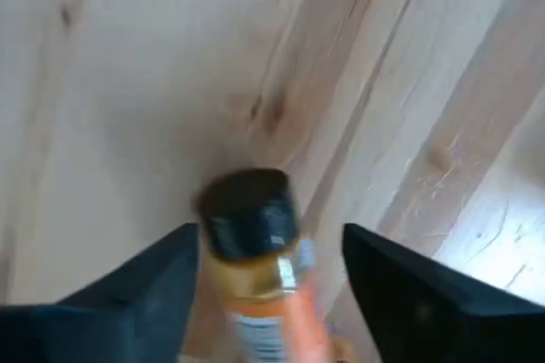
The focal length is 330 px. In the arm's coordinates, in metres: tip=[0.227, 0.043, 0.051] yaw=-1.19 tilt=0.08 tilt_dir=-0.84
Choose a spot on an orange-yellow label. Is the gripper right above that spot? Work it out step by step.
Orange-yellow label: pixel (279, 325)
Where the gripper would land: (268, 223)
Gap right in the picture ≈ 0.004 m
Gap up in the picture ≈ -0.038 m
Picture right, in the arm's axes = (cos(yaw), sin(yaw)) = (cos(-1.19), sin(-1.19)) = (0.372, -0.928)
Picture up, in the arm's axes = (-sin(yaw), cos(yaw)) = (0.928, 0.372)
Move = gap right * picture right + gap up * picture up = 0.004 * (0.372, -0.928) + (-0.038) * (0.928, 0.372) = (-0.034, -0.018) m
New position = tip + move = (0.227, 0.043) + (-0.034, -0.018) = (0.193, 0.025) m
Length of the move = sqrt((-0.034)^2 + (-0.018)^2) = 0.038 m
Lined up (within 0.02 m)? 0.038 >= 0.02, so no
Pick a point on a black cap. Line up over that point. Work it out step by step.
Black cap: pixel (247, 213)
Where the gripper would land: (268, 223)
Gap right in the picture ≈ -0.007 m
Gap up in the picture ≈ 0.004 m
Picture right, in the arm's axes = (cos(yaw), sin(yaw)) = (cos(-1.19), sin(-1.19)) = (0.372, -0.928)
Picture up, in the arm's axes = (-sin(yaw), cos(yaw)) = (0.928, 0.372)
Move = gap right * picture right + gap up * picture up = -0.007 * (0.372, -0.928) + 0.004 * (0.928, 0.372) = (0.001, 0.008) m
New position = tip + move = (0.227, 0.043) + (0.001, 0.008) = (0.228, 0.051) m
Length of the move = sqrt(0.001^2 + 0.008^2) = 0.008 m
Already lined up (within 0.02 m)? 0.008 < 0.02, so yes
